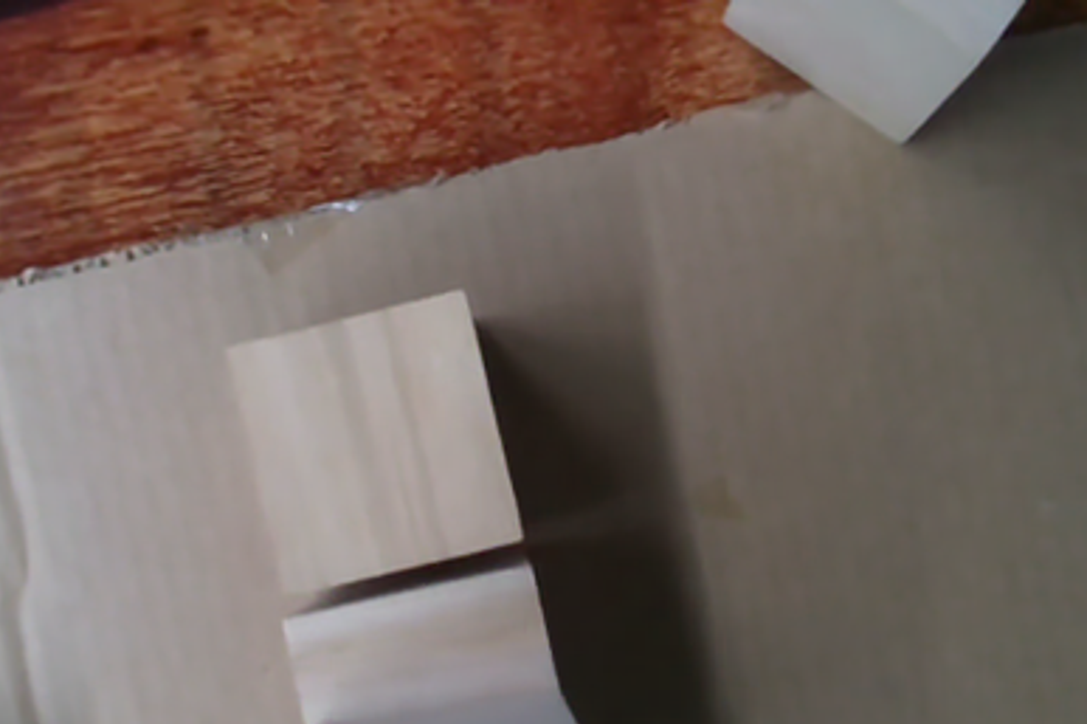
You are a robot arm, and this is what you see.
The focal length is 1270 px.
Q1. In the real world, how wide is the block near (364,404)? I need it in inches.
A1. 2.2

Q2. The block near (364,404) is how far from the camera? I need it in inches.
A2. 11.6

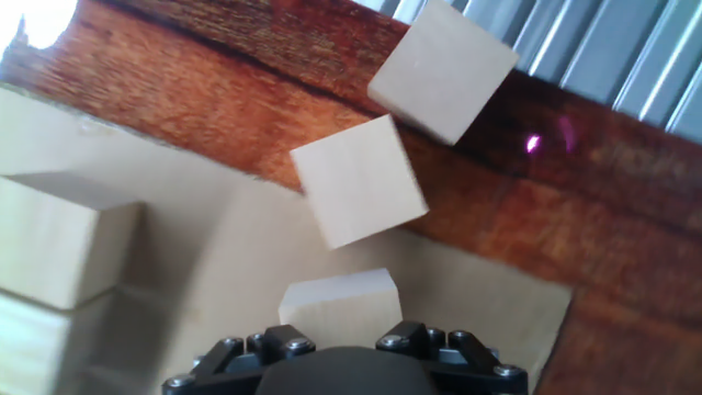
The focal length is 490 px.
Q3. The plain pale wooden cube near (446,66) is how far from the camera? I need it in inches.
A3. 10.6

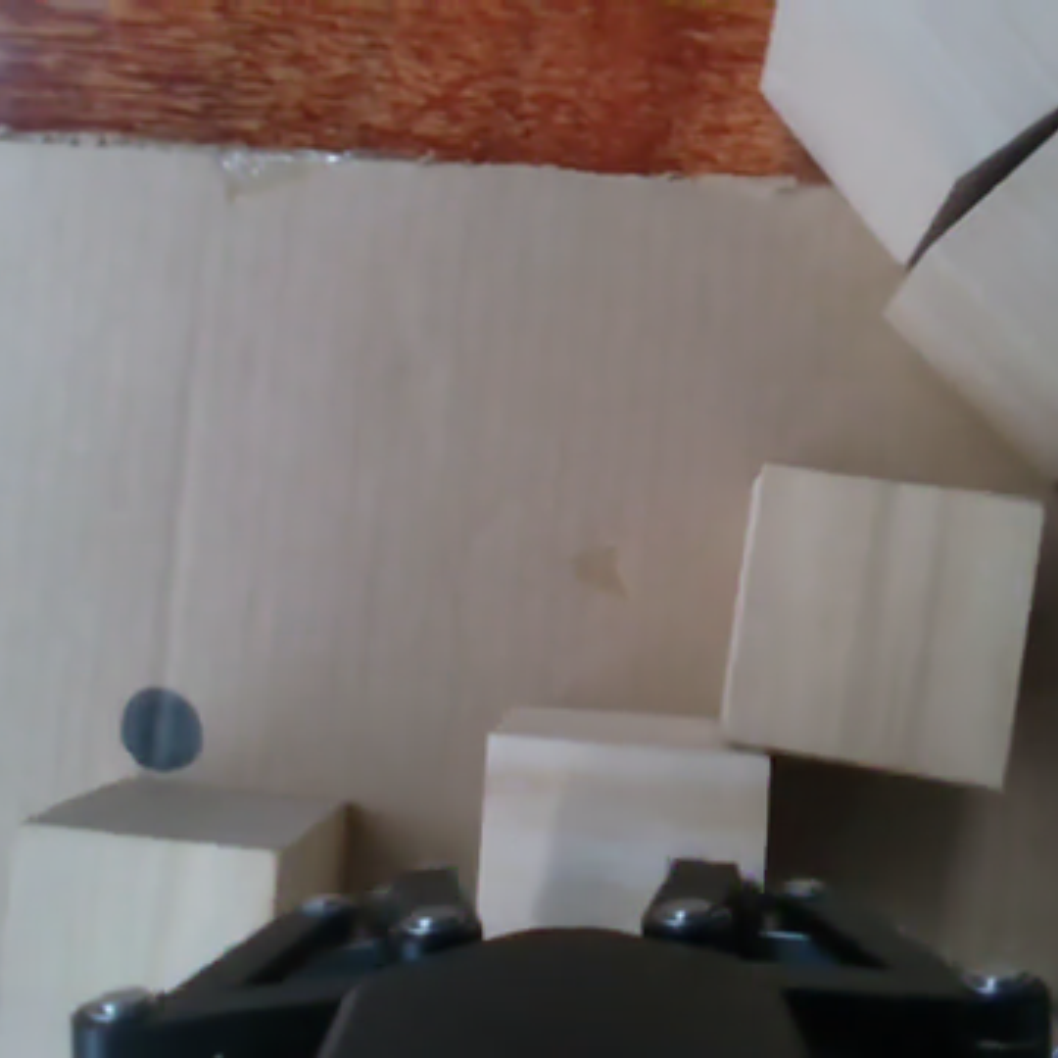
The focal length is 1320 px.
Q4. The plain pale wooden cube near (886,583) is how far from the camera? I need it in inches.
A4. 11.0

